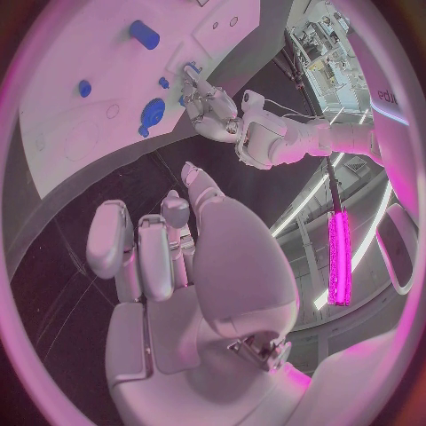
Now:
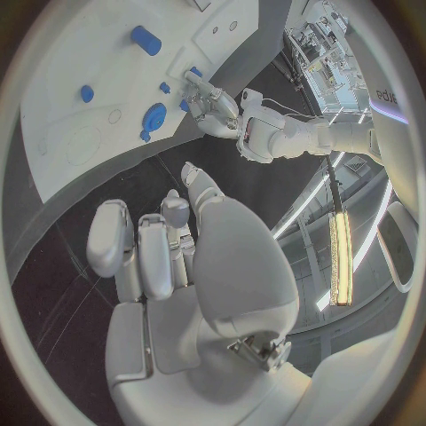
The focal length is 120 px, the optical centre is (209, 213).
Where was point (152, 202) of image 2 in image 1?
[151, 198]
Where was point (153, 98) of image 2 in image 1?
[152, 93]
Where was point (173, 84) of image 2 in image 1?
[172, 79]
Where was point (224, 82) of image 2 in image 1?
[223, 78]
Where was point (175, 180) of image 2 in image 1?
[174, 177]
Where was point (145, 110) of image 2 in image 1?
[143, 105]
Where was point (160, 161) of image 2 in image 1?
[159, 158]
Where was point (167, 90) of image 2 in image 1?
[166, 86]
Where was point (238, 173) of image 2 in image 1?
[237, 170]
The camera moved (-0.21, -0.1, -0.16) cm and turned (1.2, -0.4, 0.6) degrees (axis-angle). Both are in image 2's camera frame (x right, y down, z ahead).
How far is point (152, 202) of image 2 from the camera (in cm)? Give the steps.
Same point in image 1: (151, 198)
Lens distortion: too large to triangulate
Depth by eye ≈ 86.3 cm
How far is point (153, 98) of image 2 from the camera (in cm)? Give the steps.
Same point in image 1: (152, 93)
Lens distortion: too large to triangulate
Depth by eye ≈ 18.4 cm
